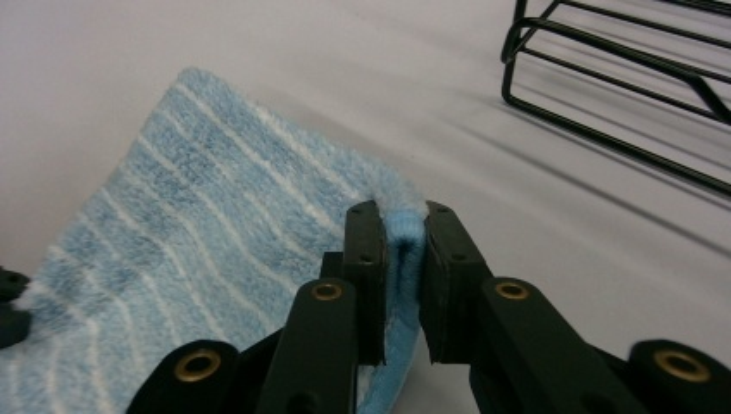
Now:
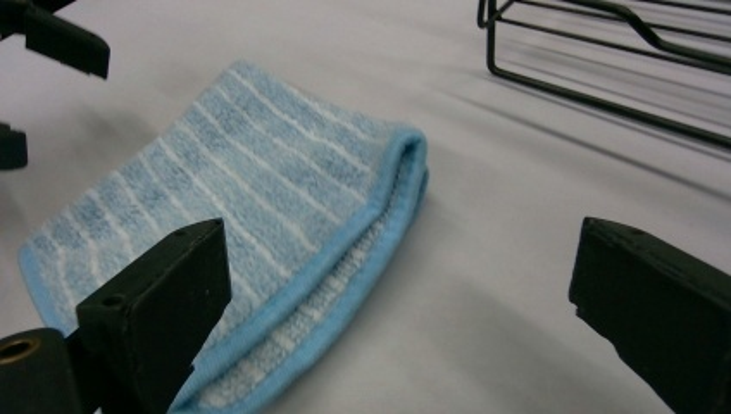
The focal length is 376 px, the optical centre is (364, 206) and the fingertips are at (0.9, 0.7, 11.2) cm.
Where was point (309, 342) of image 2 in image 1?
out of view
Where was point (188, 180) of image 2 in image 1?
[158, 250]
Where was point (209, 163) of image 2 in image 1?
[178, 225]
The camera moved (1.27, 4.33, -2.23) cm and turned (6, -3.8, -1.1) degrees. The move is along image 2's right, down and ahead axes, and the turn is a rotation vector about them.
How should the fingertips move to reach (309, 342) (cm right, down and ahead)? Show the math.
In image 1: out of view, so can't triangulate
Depth ≈ 13.5 cm
Right of the camera = (x - centre x) * depth / focal length = (309 - 364) * 13.5 / 376 = -2.0 cm
Down from the camera = (y - centre y) * depth / focal length = (342 - 206) * 13.5 / 376 = 4.9 cm
Offset = (right, down, depth) - fingertips = (-2.0, 4.9, 13.5) - (0.9, 0.7, 11.2) = (-2.9, 4.2, 2.3) cm
Would closing now pinch that exact spot? no
